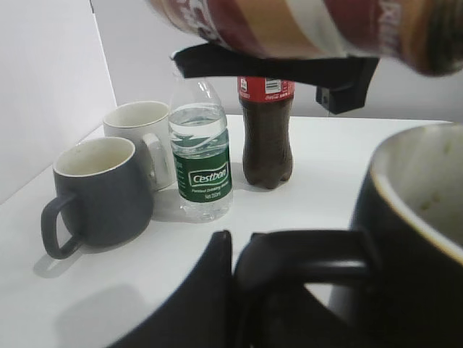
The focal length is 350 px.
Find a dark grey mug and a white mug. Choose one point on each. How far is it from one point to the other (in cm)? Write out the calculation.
Dark grey mug: at (102, 193), depth ≈ 32.9 cm
White mug: at (140, 134), depth ≈ 40.7 cm
Gap in the image plane ≈ 6.2 cm
Depth gap = 40.7 − 32.9 = 7.8 cm
Total distance = √(gap in the image plane² + depth gap²) = √(6.2² + 7.8²) = 10.0 cm
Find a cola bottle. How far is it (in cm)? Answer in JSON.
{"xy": [266, 130], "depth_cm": 39.7}
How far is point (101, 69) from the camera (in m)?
0.646
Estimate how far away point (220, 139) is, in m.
0.349
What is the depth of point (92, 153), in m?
0.383
